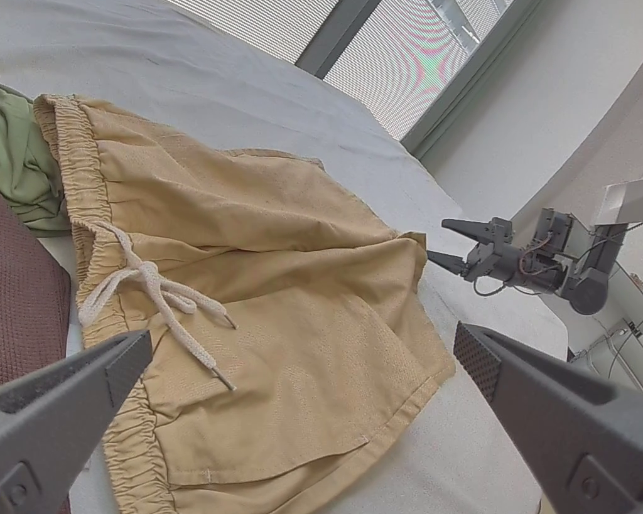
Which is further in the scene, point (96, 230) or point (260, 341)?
point (260, 341)

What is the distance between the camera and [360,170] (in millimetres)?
747

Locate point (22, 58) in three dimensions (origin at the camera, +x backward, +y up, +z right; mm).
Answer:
(-233, 204, -346)

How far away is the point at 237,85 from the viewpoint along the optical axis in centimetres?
62.6

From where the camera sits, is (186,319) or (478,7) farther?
(478,7)

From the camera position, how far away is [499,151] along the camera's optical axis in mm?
1863

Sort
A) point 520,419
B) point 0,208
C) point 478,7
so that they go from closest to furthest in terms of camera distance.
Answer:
point 520,419, point 0,208, point 478,7

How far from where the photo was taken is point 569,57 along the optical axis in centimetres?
148.8

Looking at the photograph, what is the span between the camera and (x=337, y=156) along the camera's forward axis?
71.5 centimetres

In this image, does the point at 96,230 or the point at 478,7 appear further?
the point at 478,7

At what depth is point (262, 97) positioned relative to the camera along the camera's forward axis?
670mm

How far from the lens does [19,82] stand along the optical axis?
22.1 centimetres

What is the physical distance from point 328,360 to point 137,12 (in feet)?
2.752

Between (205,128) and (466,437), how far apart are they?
52.3cm

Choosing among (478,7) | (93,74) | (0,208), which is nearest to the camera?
(0,208)

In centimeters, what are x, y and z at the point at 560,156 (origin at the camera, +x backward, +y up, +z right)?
(-165.5, 51.7, 145.5)

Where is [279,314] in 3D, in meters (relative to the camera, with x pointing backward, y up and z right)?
(-0.301, -0.053, -0.038)

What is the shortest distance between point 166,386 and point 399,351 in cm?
22.5

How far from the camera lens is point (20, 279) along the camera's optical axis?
0.150 meters

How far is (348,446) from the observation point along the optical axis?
0.803 feet

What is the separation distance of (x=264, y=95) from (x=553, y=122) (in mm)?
1878

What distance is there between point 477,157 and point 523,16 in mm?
982

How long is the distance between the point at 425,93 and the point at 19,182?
217.5cm
